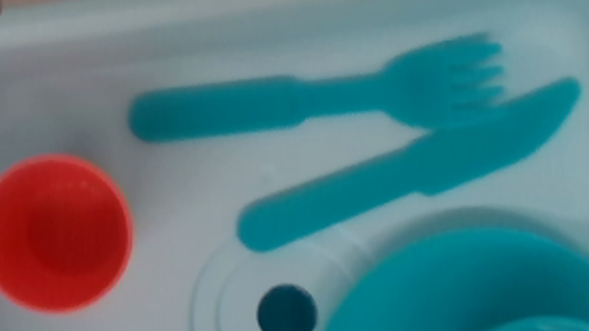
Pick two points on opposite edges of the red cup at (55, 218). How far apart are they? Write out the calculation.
True size ~ 4.1 cm
Endpoints: (55, 156), (55, 312)
Size in pixels = 312 - 156 = 156 px
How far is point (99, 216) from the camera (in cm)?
38.4
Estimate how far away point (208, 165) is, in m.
0.385
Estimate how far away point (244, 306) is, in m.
0.389
